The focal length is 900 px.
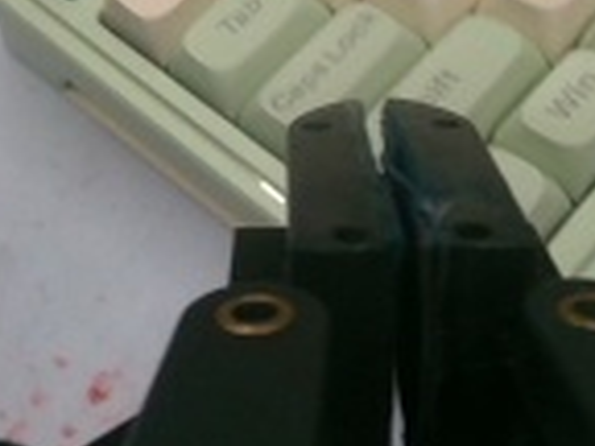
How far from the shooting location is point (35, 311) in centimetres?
18.2

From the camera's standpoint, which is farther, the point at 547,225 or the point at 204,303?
the point at 547,225

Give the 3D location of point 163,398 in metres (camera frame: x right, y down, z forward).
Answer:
(-0.010, 0.013, 0.068)

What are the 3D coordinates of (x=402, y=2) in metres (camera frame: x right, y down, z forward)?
(0.019, -0.039, 0.159)

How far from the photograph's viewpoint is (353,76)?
15.2 cm

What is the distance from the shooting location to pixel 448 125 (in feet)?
0.367

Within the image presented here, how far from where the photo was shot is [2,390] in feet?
0.576

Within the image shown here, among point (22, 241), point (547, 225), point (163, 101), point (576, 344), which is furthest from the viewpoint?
point (22, 241)

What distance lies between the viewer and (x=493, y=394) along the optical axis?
87mm

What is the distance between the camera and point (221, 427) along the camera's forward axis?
0.065 metres

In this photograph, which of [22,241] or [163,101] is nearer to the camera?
[163,101]

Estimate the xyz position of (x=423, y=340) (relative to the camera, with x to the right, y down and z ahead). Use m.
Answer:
(0.012, 0.011, 0.087)

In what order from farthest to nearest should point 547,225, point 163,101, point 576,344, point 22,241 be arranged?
point 22,241 → point 163,101 → point 547,225 → point 576,344

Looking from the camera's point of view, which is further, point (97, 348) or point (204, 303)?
point (97, 348)

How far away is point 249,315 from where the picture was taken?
8.0 cm

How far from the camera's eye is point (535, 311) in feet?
0.256

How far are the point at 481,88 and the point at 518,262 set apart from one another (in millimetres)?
68

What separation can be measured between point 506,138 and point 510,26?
2.2 cm

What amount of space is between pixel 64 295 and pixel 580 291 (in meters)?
0.125

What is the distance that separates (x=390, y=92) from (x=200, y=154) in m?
0.036

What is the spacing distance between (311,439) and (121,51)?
0.123 m

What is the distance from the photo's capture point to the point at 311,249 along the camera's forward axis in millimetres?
84
